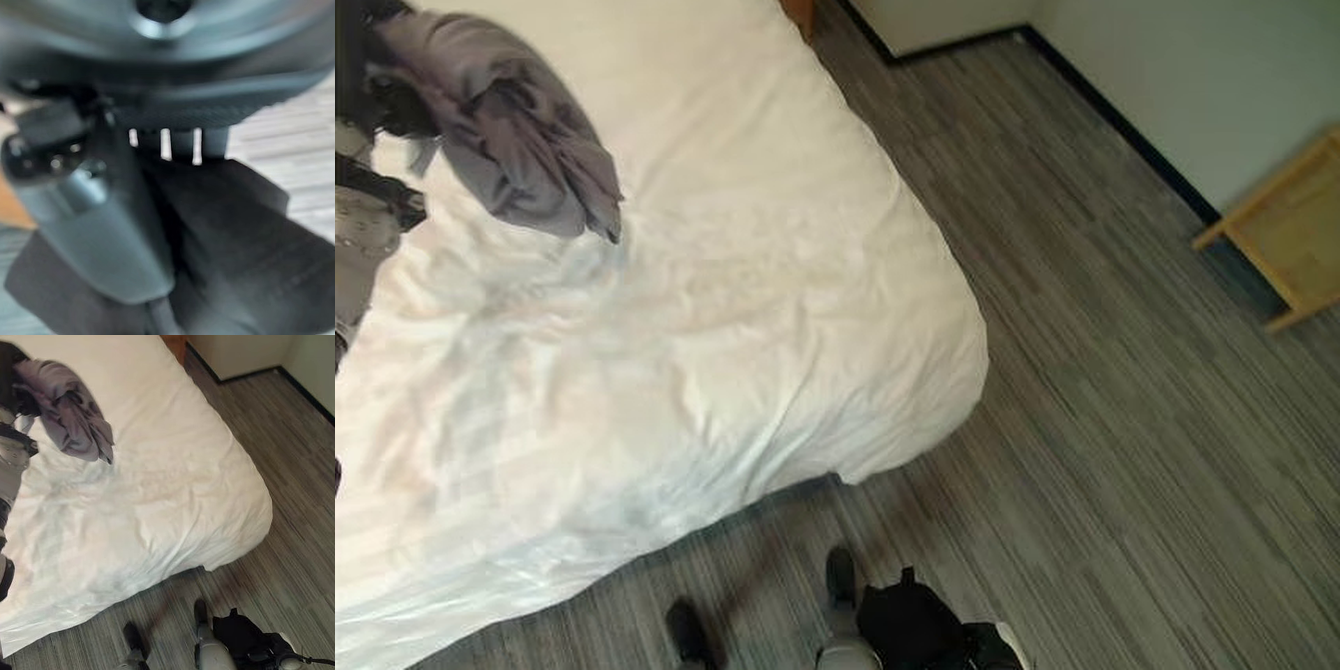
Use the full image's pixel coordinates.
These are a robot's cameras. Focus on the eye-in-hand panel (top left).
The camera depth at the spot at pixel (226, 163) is 11.3cm.
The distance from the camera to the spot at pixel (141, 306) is 9.0cm.
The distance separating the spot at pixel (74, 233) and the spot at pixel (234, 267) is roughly 5.4cm.
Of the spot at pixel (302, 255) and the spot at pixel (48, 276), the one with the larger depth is the spot at pixel (48, 276).
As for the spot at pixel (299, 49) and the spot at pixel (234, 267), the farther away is the spot at pixel (234, 267).
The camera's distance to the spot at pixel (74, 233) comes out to 6.4cm.
